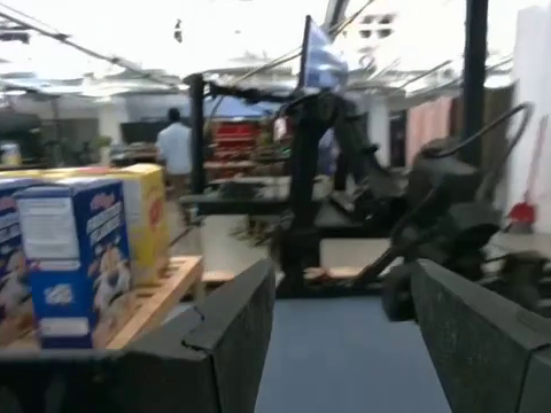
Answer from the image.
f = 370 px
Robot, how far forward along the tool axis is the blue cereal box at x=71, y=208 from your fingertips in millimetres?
About 136 millimeters.
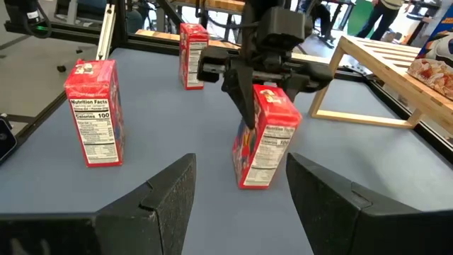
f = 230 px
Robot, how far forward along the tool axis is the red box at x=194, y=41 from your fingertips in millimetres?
About 372 millimeters.
